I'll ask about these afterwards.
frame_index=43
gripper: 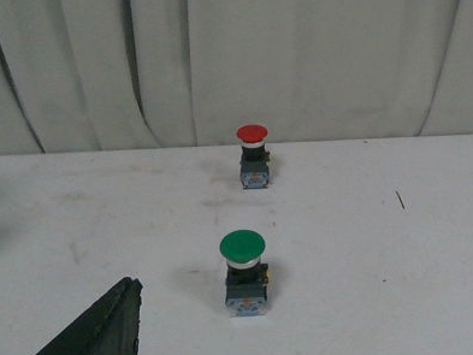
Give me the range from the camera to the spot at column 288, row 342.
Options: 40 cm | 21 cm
40 cm
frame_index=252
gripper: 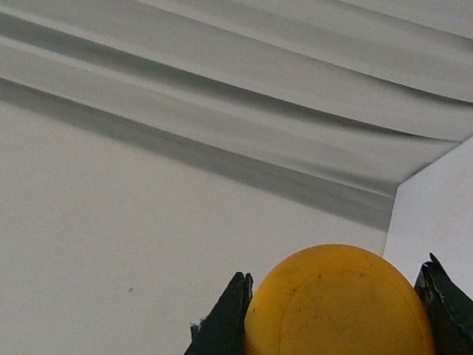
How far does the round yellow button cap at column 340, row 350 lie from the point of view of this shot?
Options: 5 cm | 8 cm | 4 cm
8 cm
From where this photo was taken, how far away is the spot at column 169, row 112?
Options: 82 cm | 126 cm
82 cm
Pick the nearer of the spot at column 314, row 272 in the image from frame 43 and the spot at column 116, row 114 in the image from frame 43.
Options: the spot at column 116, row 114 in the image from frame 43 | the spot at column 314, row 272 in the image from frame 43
the spot at column 314, row 272 in the image from frame 43
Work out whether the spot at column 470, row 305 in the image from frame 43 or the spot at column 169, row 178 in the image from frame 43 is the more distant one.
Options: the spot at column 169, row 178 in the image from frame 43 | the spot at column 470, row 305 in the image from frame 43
the spot at column 169, row 178 in the image from frame 43
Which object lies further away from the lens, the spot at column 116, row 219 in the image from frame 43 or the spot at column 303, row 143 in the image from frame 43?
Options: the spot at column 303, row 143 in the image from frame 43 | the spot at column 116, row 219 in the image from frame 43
the spot at column 303, row 143 in the image from frame 43
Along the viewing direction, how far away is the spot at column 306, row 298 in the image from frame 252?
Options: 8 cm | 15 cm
8 cm
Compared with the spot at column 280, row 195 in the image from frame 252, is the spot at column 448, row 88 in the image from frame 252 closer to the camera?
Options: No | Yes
Yes
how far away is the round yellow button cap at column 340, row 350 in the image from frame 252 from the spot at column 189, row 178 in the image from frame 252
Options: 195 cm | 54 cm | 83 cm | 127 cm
83 cm
